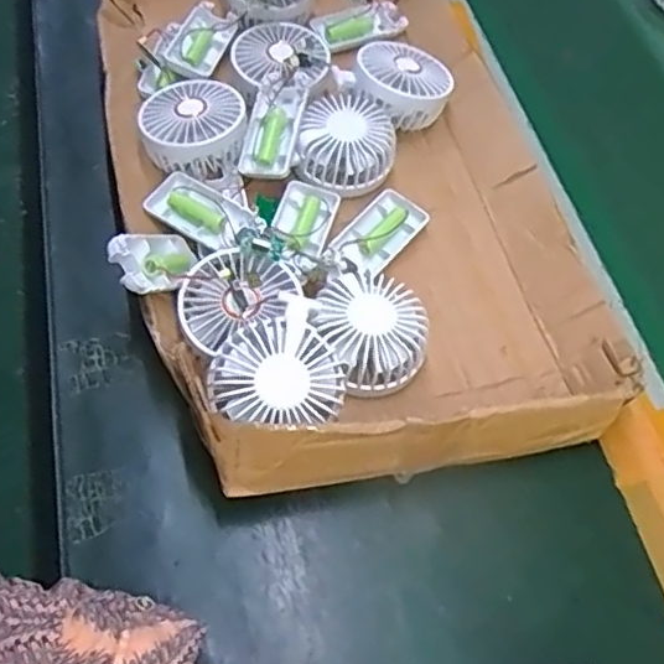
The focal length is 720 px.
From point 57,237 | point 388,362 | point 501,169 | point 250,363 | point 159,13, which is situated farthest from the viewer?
point 159,13

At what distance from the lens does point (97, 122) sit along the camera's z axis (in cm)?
60.0

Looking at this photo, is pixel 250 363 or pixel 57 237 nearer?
pixel 250 363

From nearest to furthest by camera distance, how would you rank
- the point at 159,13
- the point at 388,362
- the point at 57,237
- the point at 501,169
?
the point at 388,362 < the point at 57,237 < the point at 501,169 < the point at 159,13

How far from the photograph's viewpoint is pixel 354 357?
0.501 meters

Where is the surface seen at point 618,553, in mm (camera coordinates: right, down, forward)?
(186, 144, 502)

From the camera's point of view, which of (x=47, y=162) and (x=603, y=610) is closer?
(x=603, y=610)

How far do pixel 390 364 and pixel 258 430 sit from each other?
12.0 centimetres

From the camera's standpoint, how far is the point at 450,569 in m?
0.482

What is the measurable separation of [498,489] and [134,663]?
0.848 ft

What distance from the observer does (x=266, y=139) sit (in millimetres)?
586

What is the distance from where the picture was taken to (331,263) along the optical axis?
548mm

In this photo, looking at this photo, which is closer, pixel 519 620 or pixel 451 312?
pixel 519 620

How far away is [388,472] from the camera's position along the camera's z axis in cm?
47.1

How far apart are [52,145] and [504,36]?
463 mm

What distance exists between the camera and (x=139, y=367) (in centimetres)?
51.6

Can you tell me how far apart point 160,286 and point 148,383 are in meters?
0.070

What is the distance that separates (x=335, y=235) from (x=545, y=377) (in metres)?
0.191

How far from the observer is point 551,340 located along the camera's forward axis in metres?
0.558

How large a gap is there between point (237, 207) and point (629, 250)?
1.106 ft

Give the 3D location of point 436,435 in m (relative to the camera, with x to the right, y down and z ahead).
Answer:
(0.064, 0.063, 0.460)

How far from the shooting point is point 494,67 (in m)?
0.692

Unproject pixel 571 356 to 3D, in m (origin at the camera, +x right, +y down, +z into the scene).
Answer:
(0.174, 0.017, 0.548)
